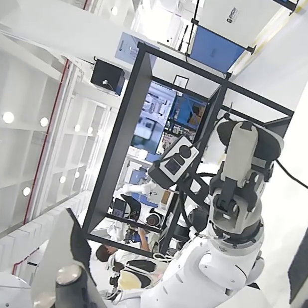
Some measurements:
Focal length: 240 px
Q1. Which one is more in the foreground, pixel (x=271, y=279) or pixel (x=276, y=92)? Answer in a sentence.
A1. It's pixel (x=271, y=279).

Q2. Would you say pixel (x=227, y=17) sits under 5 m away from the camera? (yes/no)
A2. Yes.

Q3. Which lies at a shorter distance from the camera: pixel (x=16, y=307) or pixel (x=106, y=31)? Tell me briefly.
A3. Looks like pixel (x=16, y=307).

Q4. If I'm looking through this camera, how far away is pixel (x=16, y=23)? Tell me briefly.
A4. Maybe 3.2 m.

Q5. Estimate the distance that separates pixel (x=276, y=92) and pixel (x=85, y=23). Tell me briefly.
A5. 2.5 m or so.

